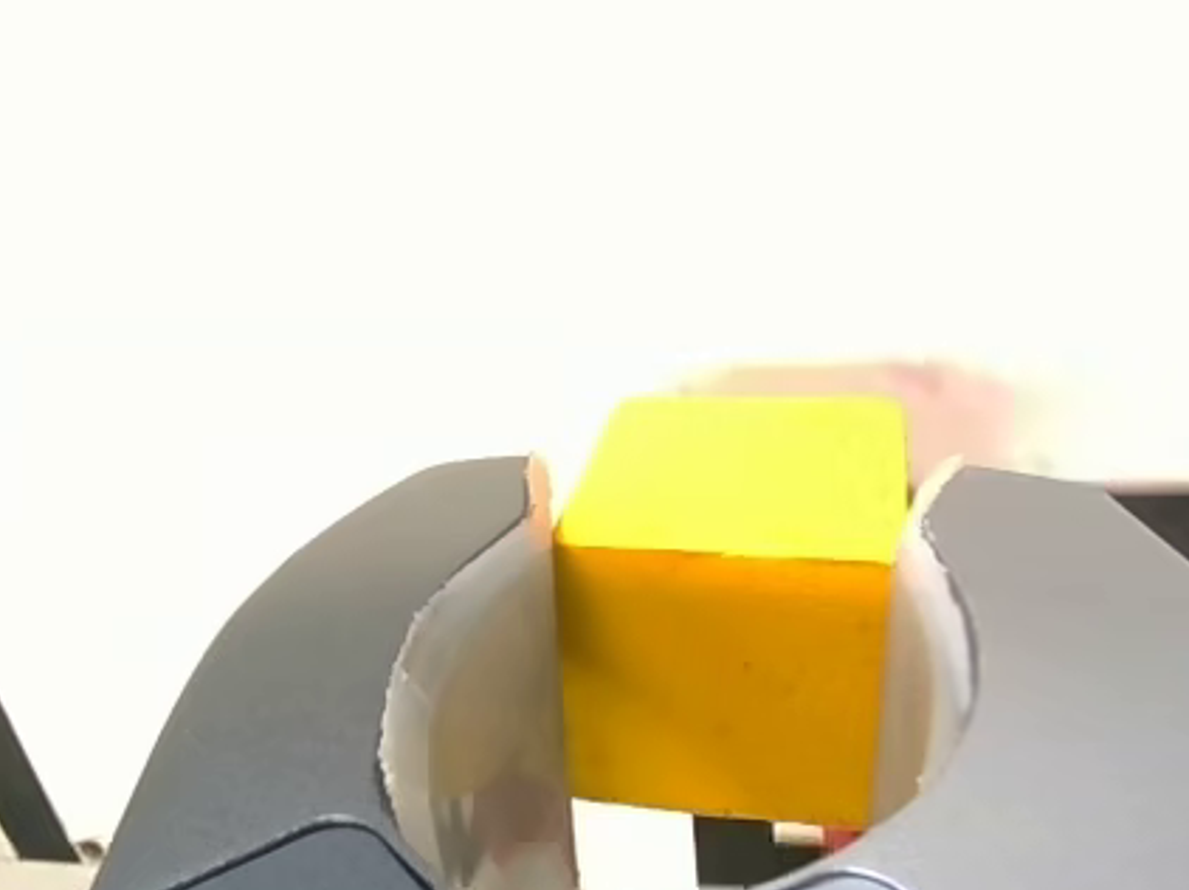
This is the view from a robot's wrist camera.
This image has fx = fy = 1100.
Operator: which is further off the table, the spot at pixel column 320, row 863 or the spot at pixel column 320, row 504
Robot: spot at pixel column 320, row 863
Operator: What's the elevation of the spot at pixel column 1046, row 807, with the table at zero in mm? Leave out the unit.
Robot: 134
